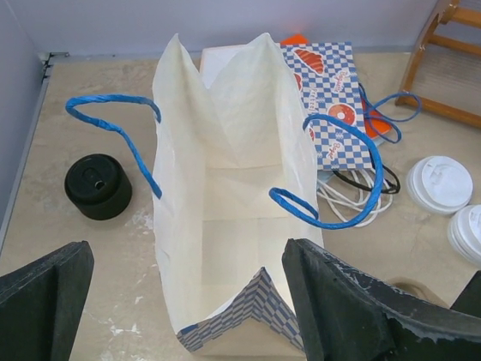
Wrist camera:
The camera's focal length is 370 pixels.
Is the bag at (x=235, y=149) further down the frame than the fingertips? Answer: no
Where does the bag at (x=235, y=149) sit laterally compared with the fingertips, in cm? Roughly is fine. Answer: right by 4
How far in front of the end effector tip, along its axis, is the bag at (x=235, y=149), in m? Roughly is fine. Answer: 0.27
